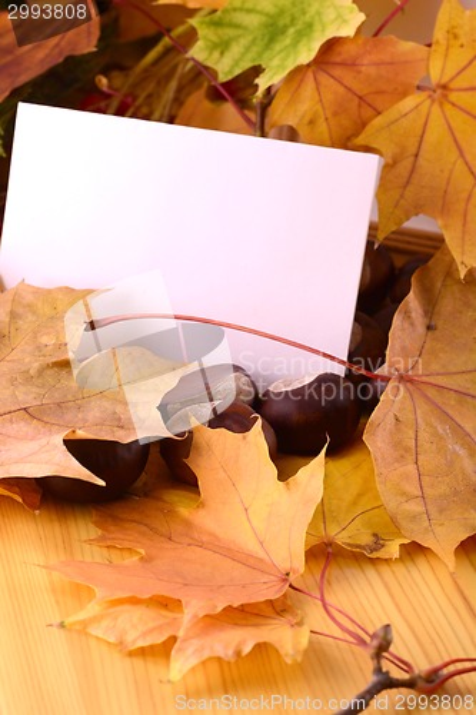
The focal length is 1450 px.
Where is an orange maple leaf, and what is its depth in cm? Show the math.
Location: (430, 411)
Edge pixels: (425, 545), (445, 248)
Size in pixels = √((445 − 425)² + (545 − 248)²) = 298 px
Real size ≈ 8.7 cm
Distance from the camera = focal length × real size / size in pixels = 1450 × 8.7 / 298 = 42.3 cm
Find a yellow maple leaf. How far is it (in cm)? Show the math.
Location: (212, 529)
Edge pixels: (72, 578), (320, 481)
Size in pixels = √((320 − 72)² + (578 − 481)²) = 266 px
Real size ≈ 7.2 cm
Distance from the camera = focal length × real size / size in pixels = 1450 × 7.2 / 266 = 39.2 cm
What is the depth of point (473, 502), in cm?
41.0
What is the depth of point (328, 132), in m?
0.466
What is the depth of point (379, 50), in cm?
45.3
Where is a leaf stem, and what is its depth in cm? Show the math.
Location: (235, 328)
Edge pixels: (89, 322), (389, 376)
Size in pixels = √((389 − 89)² + (376 − 322)²) = 305 px
Real size ≈ 9.0 cm
Distance from the camera = focal length × real size / size in pixels = 1450 × 9.0 / 305 = 42.8 cm
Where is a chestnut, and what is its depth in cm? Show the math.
Location: (222, 419)
Edge pixels: (165, 461), (263, 419)
Size in pixels = √((263 − 165)² + (461 − 419)²) = 107 px
Real size ≈ 3.1 cm
Distance from the camera = focal length × real size / size in pixels = 1450 × 3.1 / 107 = 42.0 cm
